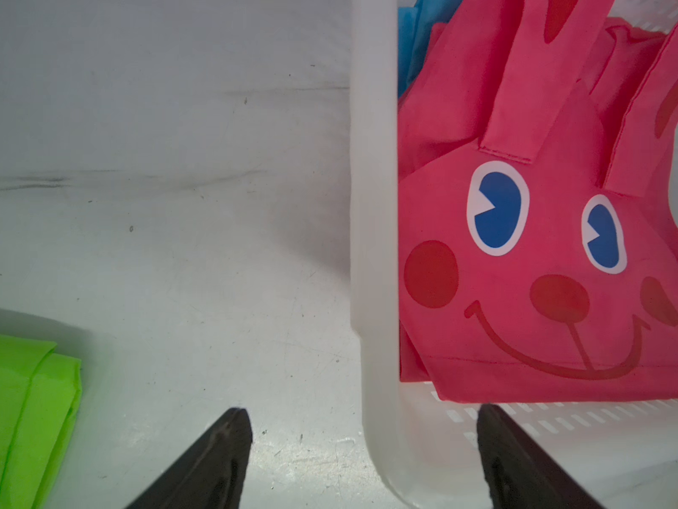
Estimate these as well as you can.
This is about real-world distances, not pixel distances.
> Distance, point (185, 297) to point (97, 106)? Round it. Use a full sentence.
A straight line from point (185, 297) to point (97, 106) would be 4 in long.
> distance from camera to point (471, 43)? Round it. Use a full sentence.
Point (471, 43) appears at a camera distance of 7 in.
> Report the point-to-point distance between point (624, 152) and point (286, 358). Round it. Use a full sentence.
From point (624, 152) to point (286, 358) it is 12 in.
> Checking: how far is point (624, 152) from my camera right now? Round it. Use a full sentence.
Point (624, 152) is at a depth of 8 in.
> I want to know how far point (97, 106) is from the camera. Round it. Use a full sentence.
The picture puts point (97, 106) at a depth of 6 in.
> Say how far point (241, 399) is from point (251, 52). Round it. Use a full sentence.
The 3D distance between point (241, 399) and point (251, 52) comes to 8 in.
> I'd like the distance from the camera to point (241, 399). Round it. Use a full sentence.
The camera depth at point (241, 399) is 7 in.
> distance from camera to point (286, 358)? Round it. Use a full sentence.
From where the picture was taken, point (286, 358) is about 7 in away.
